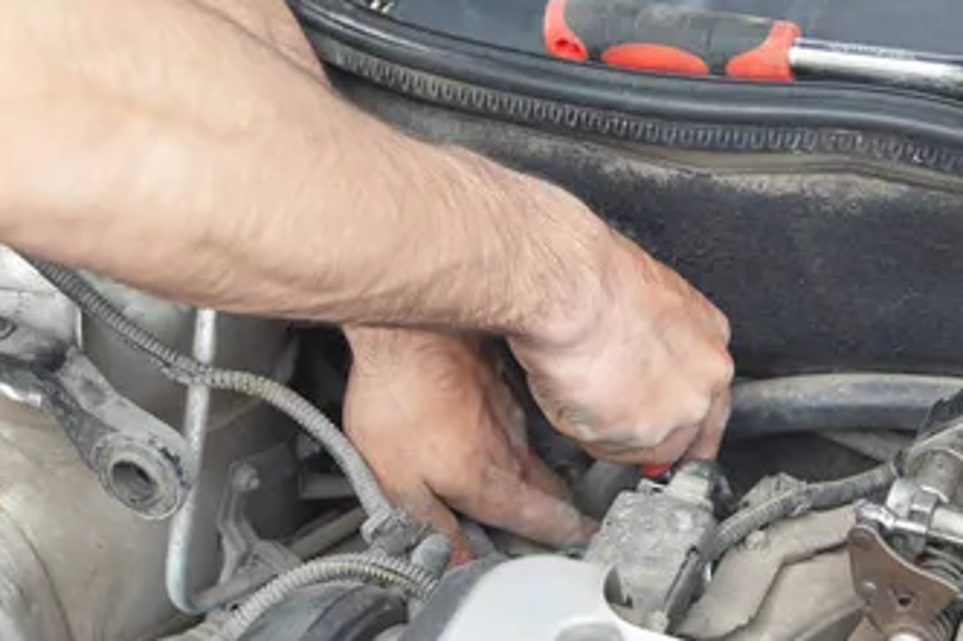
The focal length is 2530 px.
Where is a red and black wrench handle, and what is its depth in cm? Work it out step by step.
Position in the image: (668, 39)
Endpoints: (543, 24), (787, 53)
Size in pixels = sqrt((787 - 543)^2 + (53 - 24)^2) = 246 px
Real size: about 10.1 cm
Distance = focal length * real size / size in pixels = 2530 * 10.1 / 246 = 103.9 cm
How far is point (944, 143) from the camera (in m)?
1.01
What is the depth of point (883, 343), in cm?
111.2
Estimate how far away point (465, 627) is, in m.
0.85
